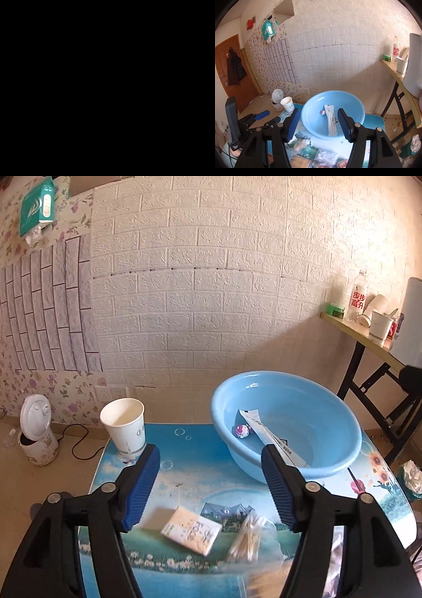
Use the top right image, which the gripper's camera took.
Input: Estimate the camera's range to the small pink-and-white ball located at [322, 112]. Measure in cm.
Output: I'd say 40.0 cm.
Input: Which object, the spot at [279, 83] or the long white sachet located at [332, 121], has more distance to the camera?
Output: I'd go with the spot at [279, 83].
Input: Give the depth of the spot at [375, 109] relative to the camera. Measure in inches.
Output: I'd say 29.9 in.
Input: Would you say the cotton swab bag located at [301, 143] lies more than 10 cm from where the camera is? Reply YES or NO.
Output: YES
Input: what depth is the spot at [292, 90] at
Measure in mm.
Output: 1182 mm, roughly.
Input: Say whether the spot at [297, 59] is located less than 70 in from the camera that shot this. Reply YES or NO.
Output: YES
